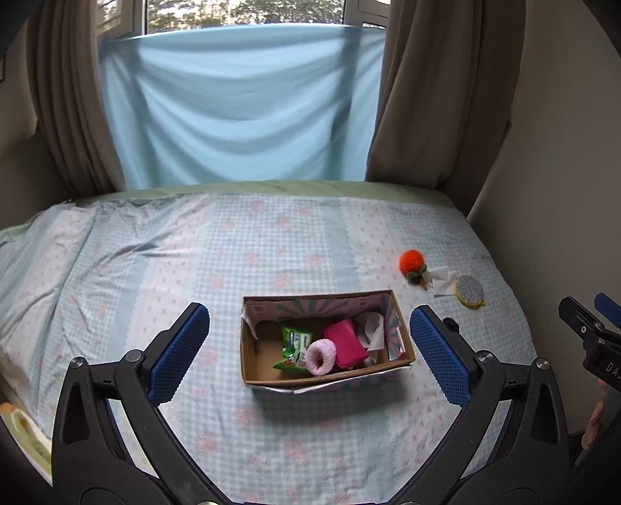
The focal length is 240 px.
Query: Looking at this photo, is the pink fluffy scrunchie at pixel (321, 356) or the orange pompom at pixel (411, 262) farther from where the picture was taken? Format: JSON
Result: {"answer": "orange pompom"}
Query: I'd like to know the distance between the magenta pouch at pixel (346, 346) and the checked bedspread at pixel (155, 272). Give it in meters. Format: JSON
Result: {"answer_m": 0.541}
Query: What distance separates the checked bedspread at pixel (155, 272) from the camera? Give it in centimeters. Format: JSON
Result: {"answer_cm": 57.3}
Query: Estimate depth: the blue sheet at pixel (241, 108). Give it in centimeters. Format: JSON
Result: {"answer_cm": 86.8}
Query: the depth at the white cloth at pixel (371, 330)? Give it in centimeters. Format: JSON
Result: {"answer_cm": 49.3}
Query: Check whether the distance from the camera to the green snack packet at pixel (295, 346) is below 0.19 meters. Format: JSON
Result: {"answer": false}
